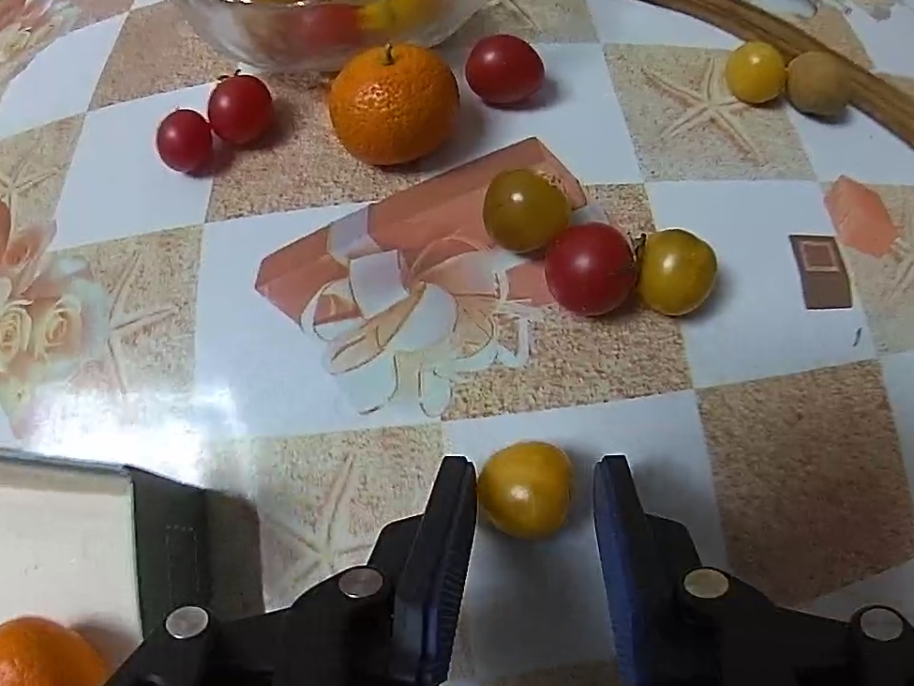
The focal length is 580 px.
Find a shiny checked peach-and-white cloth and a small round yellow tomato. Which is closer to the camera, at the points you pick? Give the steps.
Shiny checked peach-and-white cloth: pixel (792, 425), depth: about 14.8 cm
Small round yellow tomato: pixel (525, 491), depth: about 12.0 cm
Comparison: 12.0 < 14.8
Answer: small round yellow tomato
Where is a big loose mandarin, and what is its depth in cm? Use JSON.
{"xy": [394, 106], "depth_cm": 13.9}
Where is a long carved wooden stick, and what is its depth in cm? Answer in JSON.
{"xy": [905, 101], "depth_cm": 19.2}
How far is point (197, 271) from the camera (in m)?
0.14
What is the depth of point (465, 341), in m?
0.15
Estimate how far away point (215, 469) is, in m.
0.13
